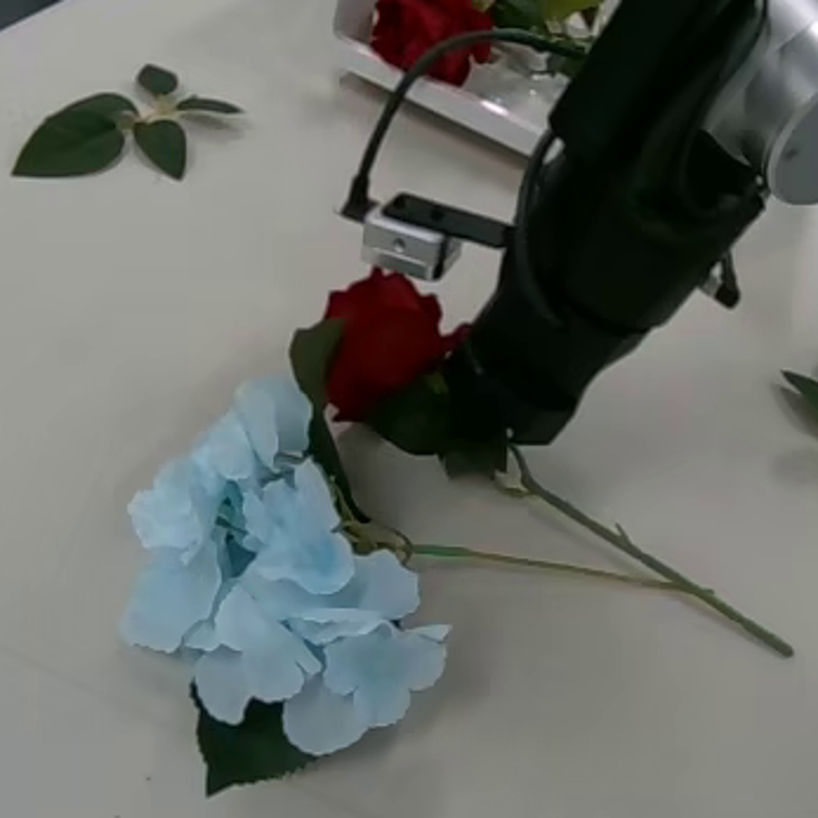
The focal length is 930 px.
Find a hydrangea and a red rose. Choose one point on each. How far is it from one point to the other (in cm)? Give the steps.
Hydrangea: at (251, 559), depth ≈ 39.2 cm
Red rose: at (387, 333), depth ≈ 44.4 cm
Offset in the image plane ≈ 11.3 cm
Depth offset = 44.4 − 39.2 = 5.2 cm
Distance = √(offset in the image plane² + depth offset²) = √(11.3² + 5.2²) = 12.4 cm
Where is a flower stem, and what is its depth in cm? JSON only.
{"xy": [529, 482], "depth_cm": 52.1}
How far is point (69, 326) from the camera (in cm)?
49.9
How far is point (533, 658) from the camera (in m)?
0.453
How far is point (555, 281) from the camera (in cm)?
40.5
